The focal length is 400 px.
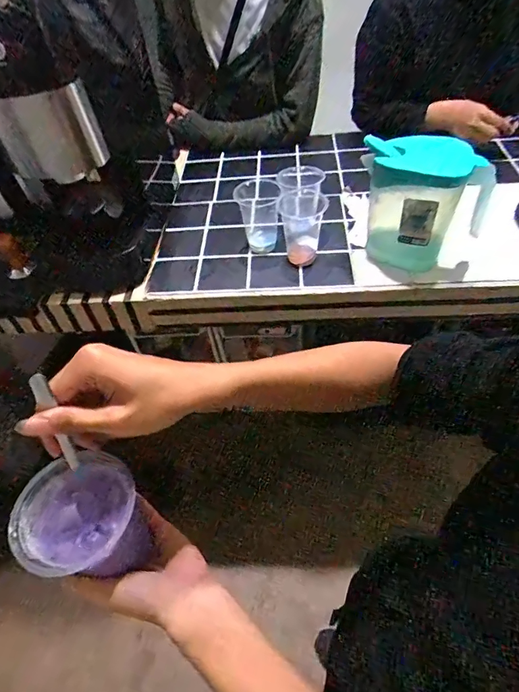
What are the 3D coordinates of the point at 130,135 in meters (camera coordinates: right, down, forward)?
(-0.333, -0.542, 1.034)

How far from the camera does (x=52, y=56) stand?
524 millimetres

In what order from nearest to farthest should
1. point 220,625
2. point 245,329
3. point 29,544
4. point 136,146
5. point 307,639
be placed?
1. point 29,544
2. point 220,625
3. point 245,329
4. point 136,146
5. point 307,639

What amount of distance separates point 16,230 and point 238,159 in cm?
55.5

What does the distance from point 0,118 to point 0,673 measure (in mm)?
1580

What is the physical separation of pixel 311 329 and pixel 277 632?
3.292 ft

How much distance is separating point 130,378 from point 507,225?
84.9 centimetres

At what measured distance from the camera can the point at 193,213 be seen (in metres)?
0.926

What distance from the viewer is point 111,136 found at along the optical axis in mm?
1038

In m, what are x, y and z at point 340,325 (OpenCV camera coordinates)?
(0.154, -0.038, 0.765)

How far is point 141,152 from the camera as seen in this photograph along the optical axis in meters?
1.059

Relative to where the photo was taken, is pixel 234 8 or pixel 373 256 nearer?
pixel 373 256

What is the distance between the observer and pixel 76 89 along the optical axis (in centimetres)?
57.0

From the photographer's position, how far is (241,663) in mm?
332

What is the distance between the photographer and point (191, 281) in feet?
2.740

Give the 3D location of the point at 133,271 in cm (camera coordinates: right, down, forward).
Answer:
(-26.7, -15.8, 85.1)

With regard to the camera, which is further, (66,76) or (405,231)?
(405,231)

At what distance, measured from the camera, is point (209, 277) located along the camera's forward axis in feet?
2.694

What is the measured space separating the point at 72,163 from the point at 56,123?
0.067 metres

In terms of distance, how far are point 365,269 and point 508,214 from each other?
335 mm

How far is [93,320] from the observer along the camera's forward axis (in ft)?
2.635

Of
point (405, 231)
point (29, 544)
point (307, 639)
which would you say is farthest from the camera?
point (307, 639)

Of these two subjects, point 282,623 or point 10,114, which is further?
point 282,623
